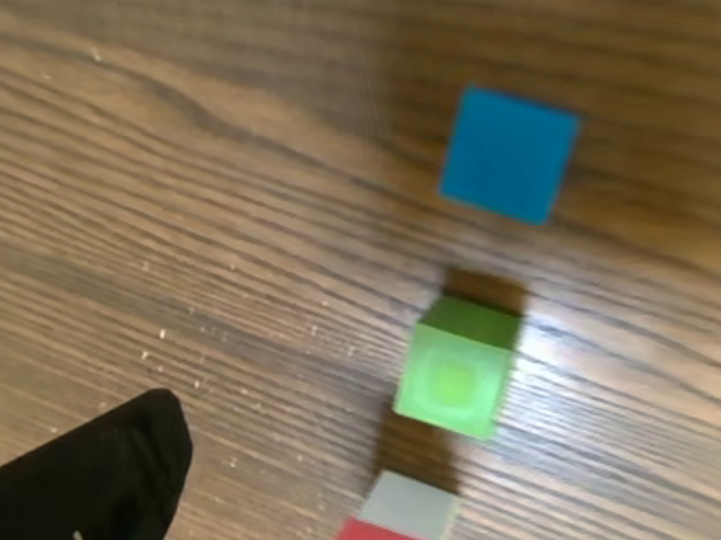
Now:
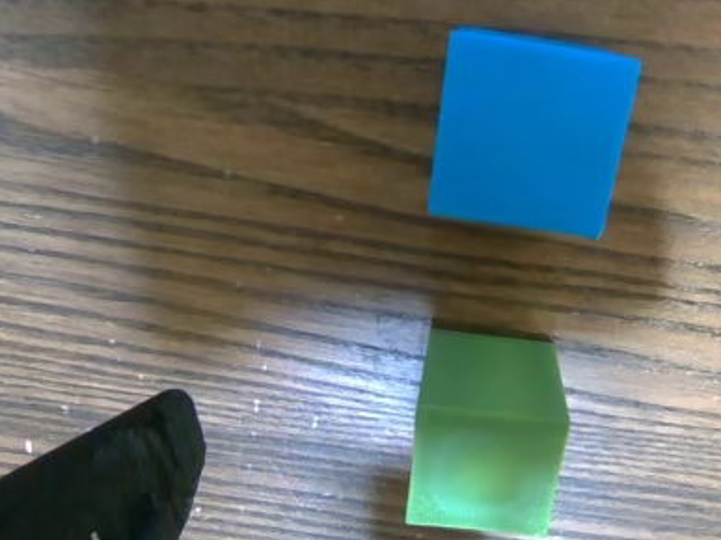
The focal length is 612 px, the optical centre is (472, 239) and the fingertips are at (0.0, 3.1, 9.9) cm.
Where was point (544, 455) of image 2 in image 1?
[493, 375]
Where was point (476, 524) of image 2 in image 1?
[442, 421]
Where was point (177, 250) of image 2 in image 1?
[287, 212]
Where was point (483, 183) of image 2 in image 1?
[472, 183]
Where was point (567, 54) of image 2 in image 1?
[531, 113]
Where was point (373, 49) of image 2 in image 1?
[429, 100]
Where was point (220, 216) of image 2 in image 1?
[318, 193]
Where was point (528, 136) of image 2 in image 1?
[502, 158]
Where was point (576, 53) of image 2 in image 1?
[537, 112]
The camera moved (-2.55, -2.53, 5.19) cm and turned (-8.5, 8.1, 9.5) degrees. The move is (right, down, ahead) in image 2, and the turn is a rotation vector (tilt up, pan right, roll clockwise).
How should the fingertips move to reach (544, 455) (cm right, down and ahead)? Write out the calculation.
Same point in image 1: (493, 375)
Lens distortion: small
With the camera's turn undone = (493, 375) rotated by (8.5, -8.1, -9.5) degrees = (421, 285)
Shift in y = 285 - 455 = -170 px
Pixels from centre = 285 - 239 = 46 px
Depth = (focal length × move down - pixels from centre × move ahead) / shift = (612 × (-2.53) - 46 × 5.19) / (-170) = (-1548.36 - 238.74) / (-170) = -1787.1 / (-170) = 10.5 cm
Right of the camera = (x - centre x) × depth / focal length = (544 - 472) × 10.5 / 612 = 1.2 cm
Down from the camera = (y - centre y) × depth / focal length = (455 - 239) × 10.5 / 612 = 3.7 cm
Offset = (right, down, depth) - fingertips = (1.2, 3.7, 10.5) - (0.0, 3.1, 9.9) = (1.2, 0.6, 0.6) cm
Between the fingers? yes
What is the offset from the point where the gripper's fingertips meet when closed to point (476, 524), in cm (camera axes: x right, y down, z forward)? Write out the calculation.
Same point in image 1: (442, 421)
Lens distortion: small
With the camera's turn undone = (442, 421) rotated by (8.5, -8.1, -9.5) degrees = (379, 337)
Shift in y = 337 - 524 = -187 px
Pixels from centre = 337 - 239 = 98 px
Depth = (focal length × move down - pixels from centre × move ahead) / shift = (612 × (-2.53) - 98 × 5.19) / (-187) = (-1548.36 - 508.62) / (-187) = -2056.98 / (-187) = 11.0 cm
Right of the camera = (x - centre x) × depth / focal length = (476 - 472) × 11.0 / 612 = 0.1 cm
Down from the camera = (y - centre y) × depth / focal length = (524 - 239) × 11.0 / 612 = 5.1 cm
Offset = (right, down, depth) - fingertips = (0.1, 5.1, 11.0) - (0.0, 3.1, 9.9) = (0.1, 2.0, 1.1) cm
Between the fingers? no
